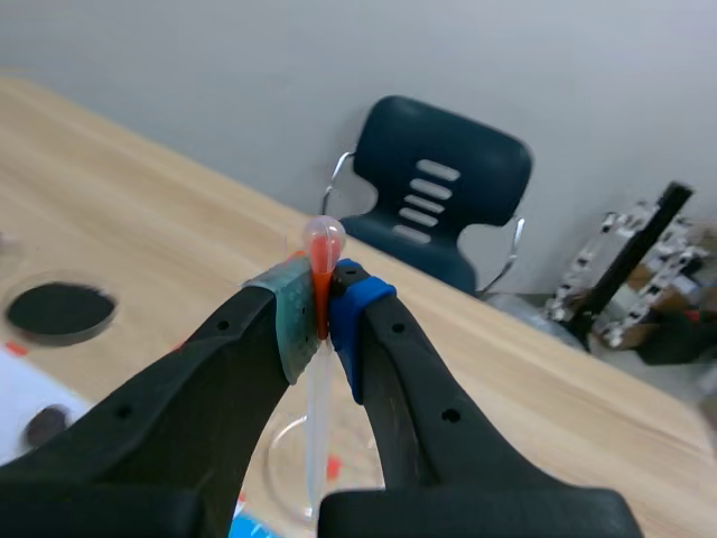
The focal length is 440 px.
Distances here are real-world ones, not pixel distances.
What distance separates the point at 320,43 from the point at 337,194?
43.1cm

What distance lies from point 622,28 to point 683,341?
150.1cm

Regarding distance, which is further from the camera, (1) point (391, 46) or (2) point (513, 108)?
(2) point (513, 108)

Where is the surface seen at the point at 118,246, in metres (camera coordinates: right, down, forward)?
(-0.277, -0.023, 0.486)

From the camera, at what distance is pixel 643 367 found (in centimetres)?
210.3

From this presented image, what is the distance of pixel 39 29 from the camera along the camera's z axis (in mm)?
955

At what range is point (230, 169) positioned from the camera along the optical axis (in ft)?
4.142

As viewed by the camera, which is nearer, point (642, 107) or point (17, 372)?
point (17, 372)

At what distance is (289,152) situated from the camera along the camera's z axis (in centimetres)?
126.6

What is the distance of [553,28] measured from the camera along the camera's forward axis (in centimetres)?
117.7

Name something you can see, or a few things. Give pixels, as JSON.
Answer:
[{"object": "dropper", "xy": [324, 239]}]

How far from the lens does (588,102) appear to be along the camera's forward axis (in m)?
1.366

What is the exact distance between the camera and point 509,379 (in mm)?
502

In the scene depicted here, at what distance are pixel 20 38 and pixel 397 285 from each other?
1.033 meters

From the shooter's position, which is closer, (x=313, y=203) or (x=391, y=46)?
(x=391, y=46)

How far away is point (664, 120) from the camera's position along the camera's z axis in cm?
146.9

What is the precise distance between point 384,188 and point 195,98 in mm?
550

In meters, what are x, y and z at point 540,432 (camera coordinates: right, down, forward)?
(0.181, 0.171, 0.451)
